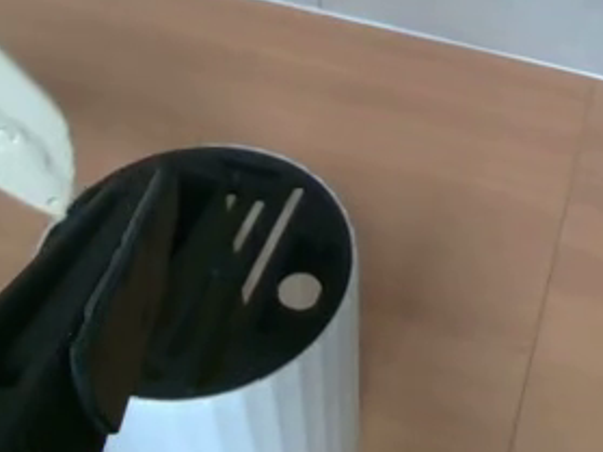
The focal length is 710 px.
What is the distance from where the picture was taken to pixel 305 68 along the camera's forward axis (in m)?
0.75

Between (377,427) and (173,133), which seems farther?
(173,133)

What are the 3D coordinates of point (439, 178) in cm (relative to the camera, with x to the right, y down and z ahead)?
(12.9, -4.4, 63.7)

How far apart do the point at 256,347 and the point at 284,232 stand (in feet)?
0.20

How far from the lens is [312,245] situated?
332 millimetres

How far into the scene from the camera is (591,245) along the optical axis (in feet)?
1.90

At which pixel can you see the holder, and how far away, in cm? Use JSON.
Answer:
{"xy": [236, 414], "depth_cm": 30.1}

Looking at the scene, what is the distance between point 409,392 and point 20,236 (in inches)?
13.79

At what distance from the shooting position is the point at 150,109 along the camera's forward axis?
2.408ft

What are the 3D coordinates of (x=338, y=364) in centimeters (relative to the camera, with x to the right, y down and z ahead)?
(1.9, 6.6, 33.6)

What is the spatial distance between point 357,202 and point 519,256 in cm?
14.9

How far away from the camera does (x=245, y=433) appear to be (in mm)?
313

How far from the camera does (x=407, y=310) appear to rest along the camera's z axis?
54.5 centimetres

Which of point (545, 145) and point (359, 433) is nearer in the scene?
point (359, 433)

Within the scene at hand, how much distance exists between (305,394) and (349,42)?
0.52 m

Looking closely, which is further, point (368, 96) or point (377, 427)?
point (368, 96)

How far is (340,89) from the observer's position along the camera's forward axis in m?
0.73

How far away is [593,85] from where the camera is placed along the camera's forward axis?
0.68 metres
